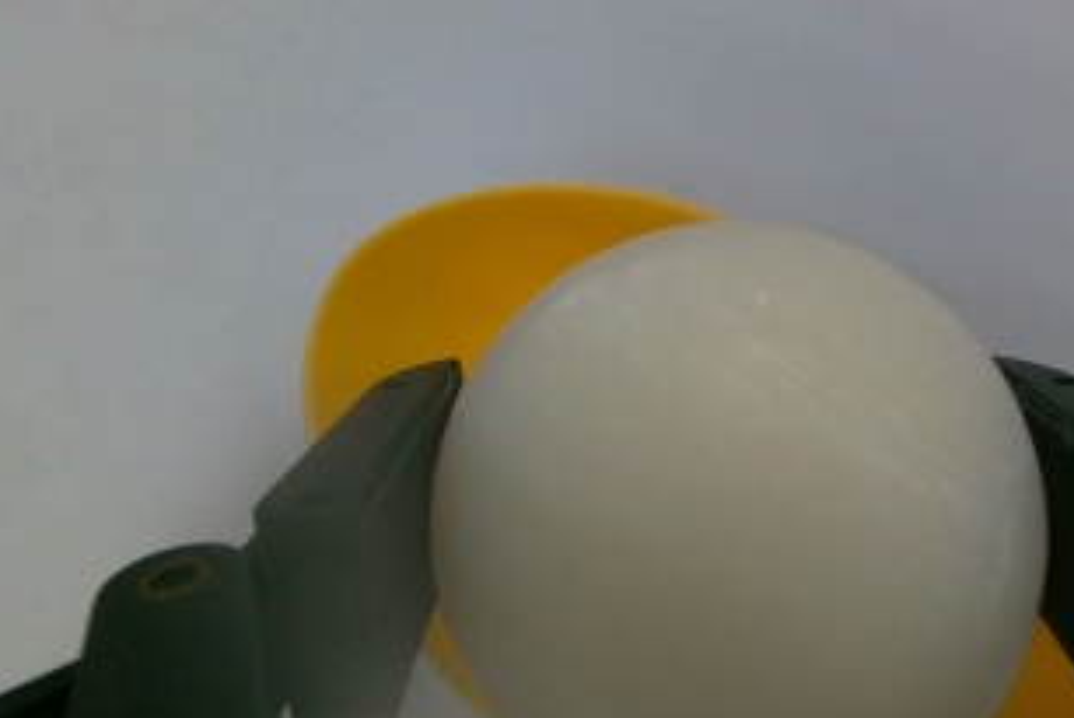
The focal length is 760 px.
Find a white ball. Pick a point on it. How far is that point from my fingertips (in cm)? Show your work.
Where the fingertips would meet: at (713, 404), depth: about 11.2 cm
White ball: at (739, 509), depth: about 7.2 cm
Forward = object depth - fingertip depth = 7.2 - 11.2 = -4.0 cm
Right of the fingertips: about -0.1 cm
Down from the fingertips: about 0.8 cm
Distance = sqrt(forward^2 + right^2 + down^2) = sqrt((-4.0)^2 + (-0.1)^2 + 0.8^2) = 4.1 cm
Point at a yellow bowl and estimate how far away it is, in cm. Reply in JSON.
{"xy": [439, 278], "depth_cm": 12.4}
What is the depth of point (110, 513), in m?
0.169
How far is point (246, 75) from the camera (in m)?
0.202
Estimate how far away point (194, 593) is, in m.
0.061
